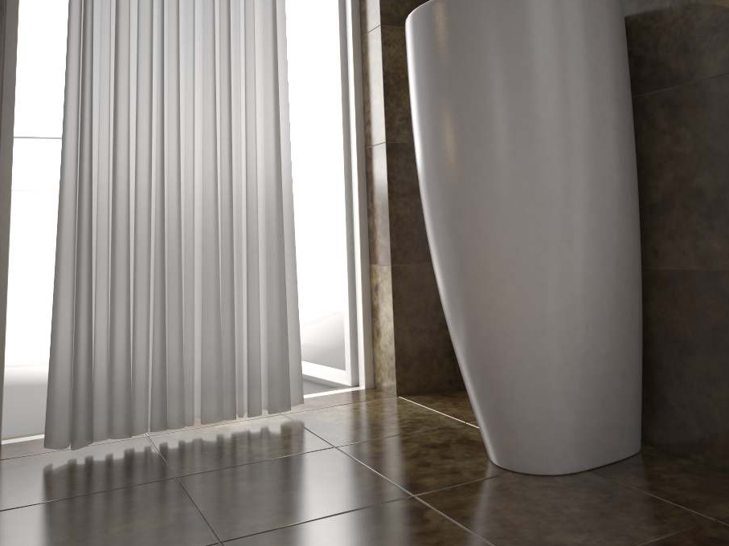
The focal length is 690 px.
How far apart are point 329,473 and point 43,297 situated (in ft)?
9.79

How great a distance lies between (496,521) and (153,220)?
1027 mm

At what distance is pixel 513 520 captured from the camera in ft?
3.86

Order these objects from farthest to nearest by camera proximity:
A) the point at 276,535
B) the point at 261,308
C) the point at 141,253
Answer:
the point at 261,308, the point at 141,253, the point at 276,535

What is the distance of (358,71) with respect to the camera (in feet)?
6.93

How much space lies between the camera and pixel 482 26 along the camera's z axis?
122 cm

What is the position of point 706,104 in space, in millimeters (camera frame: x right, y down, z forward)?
(648, -312, 1268)

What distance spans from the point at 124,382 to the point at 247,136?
0.64m

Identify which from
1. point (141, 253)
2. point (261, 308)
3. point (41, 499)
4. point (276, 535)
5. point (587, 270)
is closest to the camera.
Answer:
point (276, 535)

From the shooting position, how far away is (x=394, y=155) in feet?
6.62

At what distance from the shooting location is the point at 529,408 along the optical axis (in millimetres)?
1329

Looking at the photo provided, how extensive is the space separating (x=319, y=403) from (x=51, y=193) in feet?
8.52

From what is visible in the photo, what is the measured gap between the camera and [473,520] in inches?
46.7

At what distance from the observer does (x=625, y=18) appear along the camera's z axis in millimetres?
1410

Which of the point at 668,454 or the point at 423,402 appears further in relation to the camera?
the point at 423,402

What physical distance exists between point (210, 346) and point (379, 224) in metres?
0.61

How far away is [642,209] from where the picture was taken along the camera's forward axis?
1439 mm

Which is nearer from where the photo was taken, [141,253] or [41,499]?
[41,499]

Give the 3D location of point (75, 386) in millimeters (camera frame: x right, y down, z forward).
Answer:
(-628, 239, 1608)

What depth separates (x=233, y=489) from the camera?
1.37 meters

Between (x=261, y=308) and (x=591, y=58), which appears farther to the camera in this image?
(x=261, y=308)

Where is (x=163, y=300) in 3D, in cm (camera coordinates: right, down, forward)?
(-47, 6, 169)

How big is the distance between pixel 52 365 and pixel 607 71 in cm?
131
